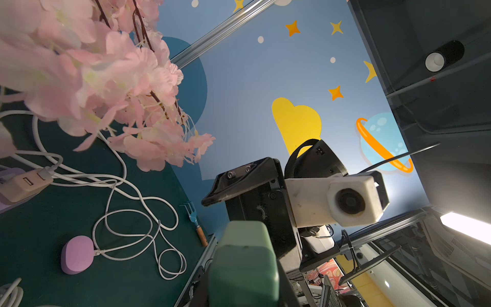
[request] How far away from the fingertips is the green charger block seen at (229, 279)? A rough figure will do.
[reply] 3 centimeters
